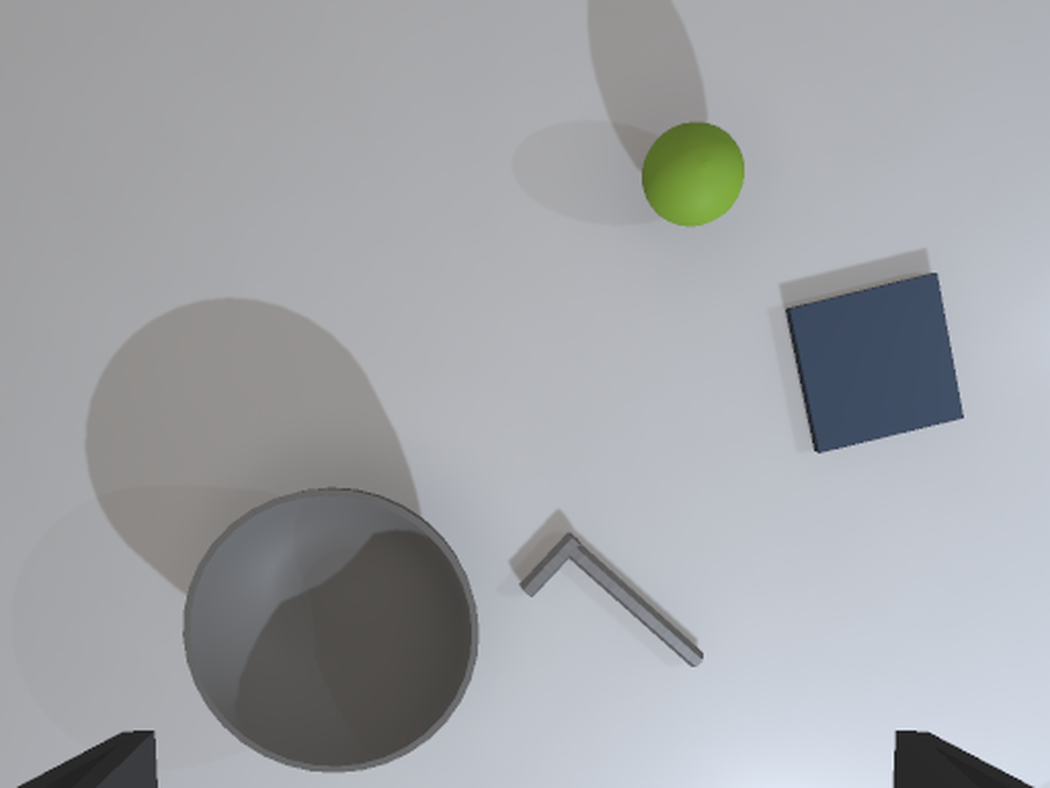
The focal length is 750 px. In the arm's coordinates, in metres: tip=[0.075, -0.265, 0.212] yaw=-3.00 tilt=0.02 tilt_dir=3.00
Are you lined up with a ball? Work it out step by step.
Ball: at (694, 173)
Where the gripper would land: (517, 455)
Gap right in the image: about 0.070 m
Gap up in the image: about 0.122 m
Image right, in the arm's axes = (cos(yaw), sin(yaw)) = (cos(-3.00), sin(-3.00)) = (-0.990, -0.141)
Image up, in the arm's axes = (-sin(yaw), cos(yaw)) = (0.141, -0.990)
Move = gap right * image right + gap up * image up = 0.070 * (-0.990, -0.141) + 0.122 * (0.141, -0.990) = (-0.052, -0.131) m
Goal = tip + move = (0.075, -0.265) + (-0.052, -0.131) = (0.023, -0.396) m
Length of the move = sqrt((-0.052)^2 + (-0.131)^2) = 0.141 m
Lined up (within 0.02 m)? 0.141 >= 0.02, so no
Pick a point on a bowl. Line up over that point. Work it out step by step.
Bowl: at (331, 631)
Where the gripper would land: (517, 455)
Gap right in the image: about -0.089 m
Gap up in the image: about -0.083 m
Image right, in the arm's axes = (cos(yaw), sin(yaw)) = (cos(-3.00), sin(-3.00)) = (-0.990, -0.141)
Image up, in the arm's axes = (-sin(yaw), cos(yaw)) = (0.141, -0.990)
Move = gap right * image right + gap up * image up = -0.089 * (-0.990, -0.141) + (-0.083) * (0.141, -0.990) = (0.076, 0.095) m
Goal = tip + move = (0.075, -0.265) + (0.076, 0.095) = (0.151, -0.170) m
Length of the move = sqrt(0.076^2 + 0.095^2) = 0.122 m
Lined up to begin with (within 0.02 m)? 0.122 >= 0.02, so no
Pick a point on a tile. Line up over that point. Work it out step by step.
Tile: at (874, 362)
Where the gripper would land: (517, 455)
Gap right in the image: about 0.164 m
Gap up in the image: about 0.044 m
Image right, in the arm's axes = (cos(yaw), sin(yaw)) = (cos(-3.00), sin(-3.00)) = (-0.990, -0.141)
Image up, in the arm's axes = (-sin(yaw), cos(yaw)) = (0.141, -0.990)
Move = gap right * image right + gap up * image up = 0.164 * (-0.990, -0.141) + 0.044 * (0.141, -0.990) = (-0.156, -0.067) m
Goal = tip + move = (0.075, -0.265) + (-0.156, -0.067) = (-0.081, -0.332) m
Length of the move = sqrt((-0.156)^2 + (-0.067)^2) = 0.170 m
Lined up to begin with (within 0.02 m)? 0.170 >= 0.02, so no
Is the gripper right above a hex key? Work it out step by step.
Hex key: at (614, 589)
Where the gripper would land: (517, 455)
Gap right in the image: about 0.046 m
Gap up in the image: about -0.062 m
Image right, in the arm's axes = (cos(yaw), sin(yaw)) = (cos(-3.00), sin(-3.00)) = (-0.990, -0.141)
Image up, in the arm's axes = (-sin(yaw), cos(yaw)) = (0.141, -0.990)
Move = gap right * image right + gap up * image up = 0.046 * (-0.990, -0.141) + (-0.062) * (0.141, -0.990) = (-0.054, 0.055) m
Goal = tip + move = (0.075, -0.265) + (-0.054, 0.055) = (0.021, -0.210) m
Length of the move = sqrt((-0.054)^2 + 0.055^2) = 0.077 m
Lined up (within 0.02 m)? 0.077 >= 0.02, so no
